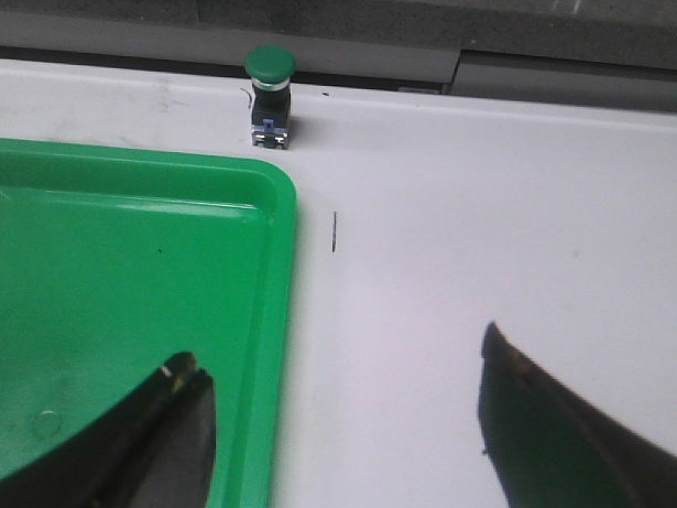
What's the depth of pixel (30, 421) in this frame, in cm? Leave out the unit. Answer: 31.5
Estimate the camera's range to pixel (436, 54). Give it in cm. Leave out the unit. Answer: 47.7
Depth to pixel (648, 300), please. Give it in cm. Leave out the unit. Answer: 40.3
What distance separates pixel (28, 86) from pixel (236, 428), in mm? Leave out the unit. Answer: 356
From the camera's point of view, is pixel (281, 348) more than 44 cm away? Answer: no
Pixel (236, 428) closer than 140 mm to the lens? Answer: no
